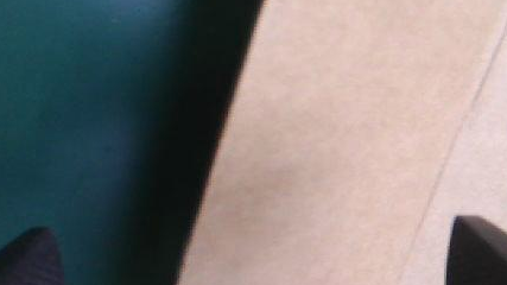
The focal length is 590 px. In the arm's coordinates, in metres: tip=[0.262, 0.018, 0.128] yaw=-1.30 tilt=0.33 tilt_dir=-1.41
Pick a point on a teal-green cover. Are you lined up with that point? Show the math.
Teal-green cover: at (6, 33)
Spot straight below the gripper: (194, 156)
Error right in the image ≈ -0.043 m
Error up in the image ≈ 0.040 m
Image right, in the arm's axes = (cos(yaw), sin(yaw)) = (cos(-1.30), sin(-1.30)) = (0.267, -0.964)
Image up, in the arm's axes = (-sin(yaw), cos(yaw)) = (0.964, 0.267)
Move = error right · image right + error up · image up = -0.043 · (0.267, -0.964) + 0.040 · (0.964, 0.267) = (0.027, 0.052) m
Target = tip + move = (0.262, 0.018) + (0.027, 0.052) = (0.289, 0.070) m
Distance to move = √(0.027² + 0.052²) = 0.059 m
Lined up (within 0.02 m)? 0.059 ≥ 0.02, so no
